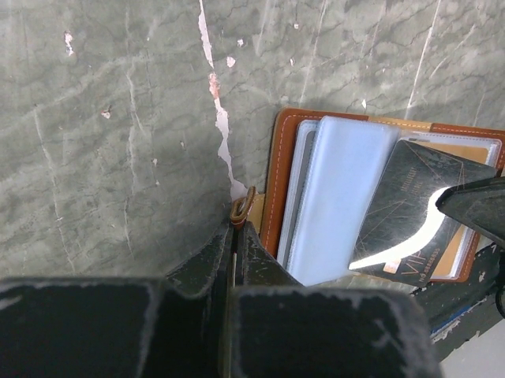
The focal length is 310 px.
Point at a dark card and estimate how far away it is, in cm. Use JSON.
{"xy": [405, 235], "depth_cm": 18.2}
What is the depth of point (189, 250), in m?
0.147
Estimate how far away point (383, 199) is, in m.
0.176
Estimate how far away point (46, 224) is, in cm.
11.6
